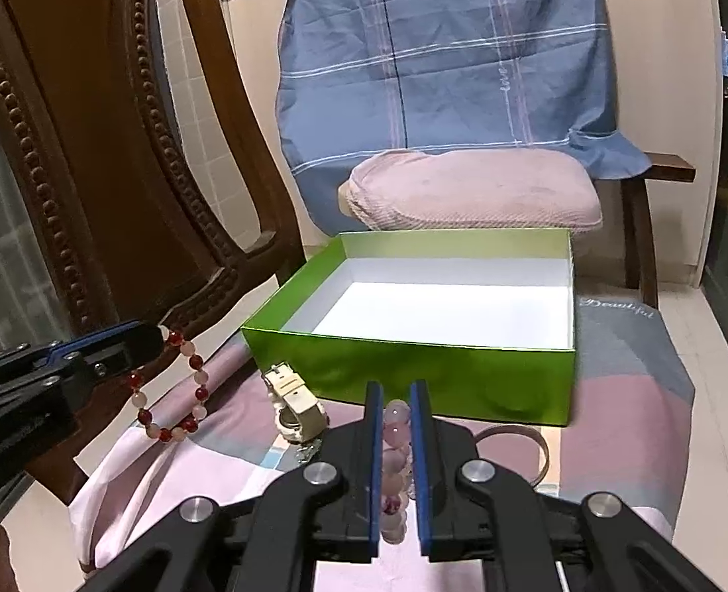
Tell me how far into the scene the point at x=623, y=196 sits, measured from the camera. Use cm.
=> 90.0 centimetres.
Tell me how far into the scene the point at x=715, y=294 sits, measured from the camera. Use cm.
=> 91.5 centimetres.
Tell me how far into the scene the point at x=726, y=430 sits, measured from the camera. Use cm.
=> 59.3 centimetres.
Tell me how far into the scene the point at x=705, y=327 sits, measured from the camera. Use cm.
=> 86.9 centimetres.
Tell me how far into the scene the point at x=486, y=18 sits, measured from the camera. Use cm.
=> 87.7 centimetres.
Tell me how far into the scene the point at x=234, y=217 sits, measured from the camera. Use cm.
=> 146.3 centimetres.
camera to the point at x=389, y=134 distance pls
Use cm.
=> 106.7 centimetres.
